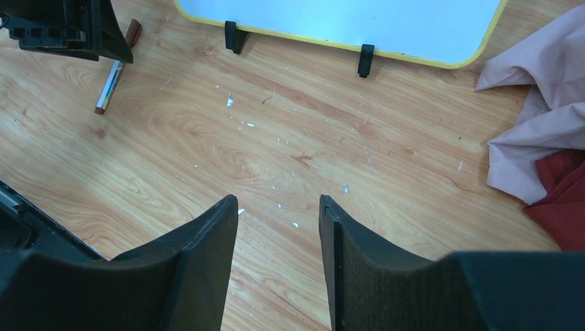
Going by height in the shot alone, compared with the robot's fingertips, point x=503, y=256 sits lower.
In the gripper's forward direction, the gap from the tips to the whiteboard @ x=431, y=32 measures 20.0 centimetres.
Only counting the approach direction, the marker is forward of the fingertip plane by 31.7 centimetres.
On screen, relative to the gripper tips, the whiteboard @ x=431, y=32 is higher.
